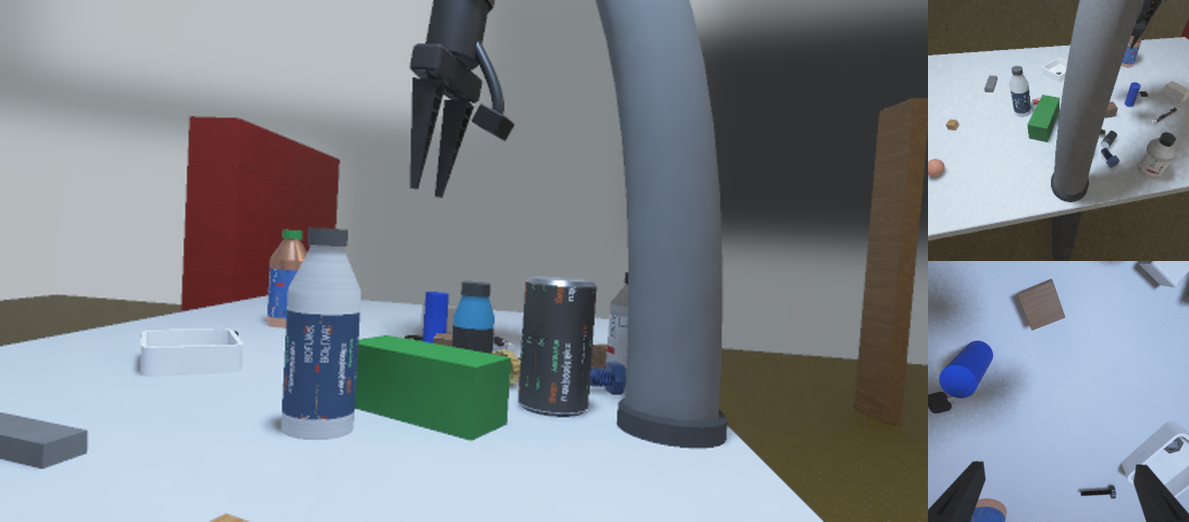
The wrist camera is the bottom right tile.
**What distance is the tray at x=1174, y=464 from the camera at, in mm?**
378 millimetres

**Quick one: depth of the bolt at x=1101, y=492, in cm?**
38.5 centimetres

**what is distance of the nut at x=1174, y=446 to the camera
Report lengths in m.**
0.350 metres

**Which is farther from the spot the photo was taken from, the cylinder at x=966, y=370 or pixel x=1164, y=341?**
pixel x=1164, y=341

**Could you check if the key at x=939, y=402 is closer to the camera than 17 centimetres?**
no

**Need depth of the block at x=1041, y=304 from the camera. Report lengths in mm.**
230 millimetres

